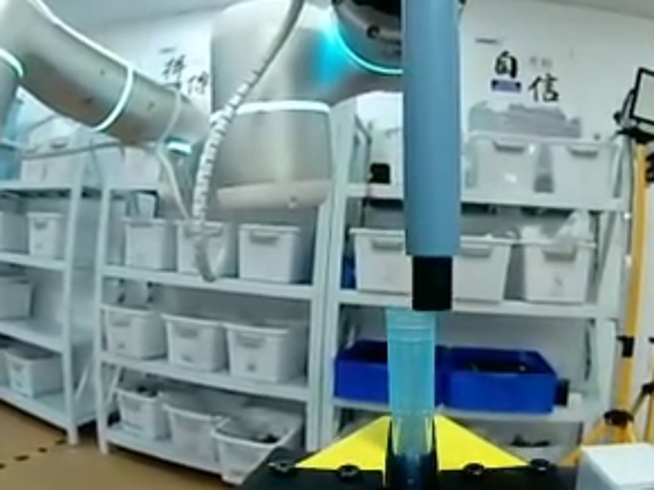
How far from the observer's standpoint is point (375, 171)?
83.12 inches

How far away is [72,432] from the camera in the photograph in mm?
2137

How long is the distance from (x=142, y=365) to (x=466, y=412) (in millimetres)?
1446

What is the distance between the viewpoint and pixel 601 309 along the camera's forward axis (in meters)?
1.54

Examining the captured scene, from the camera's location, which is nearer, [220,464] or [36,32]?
[36,32]

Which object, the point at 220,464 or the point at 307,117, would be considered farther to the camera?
the point at 220,464

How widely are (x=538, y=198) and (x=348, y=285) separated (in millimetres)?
824

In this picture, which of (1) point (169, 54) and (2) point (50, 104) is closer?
(2) point (50, 104)

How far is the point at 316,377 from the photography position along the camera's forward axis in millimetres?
1834

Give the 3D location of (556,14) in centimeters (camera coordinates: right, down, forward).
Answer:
(123.4, -132.0, 220.2)

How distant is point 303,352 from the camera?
2089mm

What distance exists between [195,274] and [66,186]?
3.239 feet

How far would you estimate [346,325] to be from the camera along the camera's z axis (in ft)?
6.92

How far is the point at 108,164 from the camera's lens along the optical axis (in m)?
2.23

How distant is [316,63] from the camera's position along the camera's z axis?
35.6 centimetres

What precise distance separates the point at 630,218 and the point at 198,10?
282.0 cm

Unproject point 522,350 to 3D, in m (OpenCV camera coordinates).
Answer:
(0.923, 0.509, 2.080)

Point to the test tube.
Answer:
(406,385)
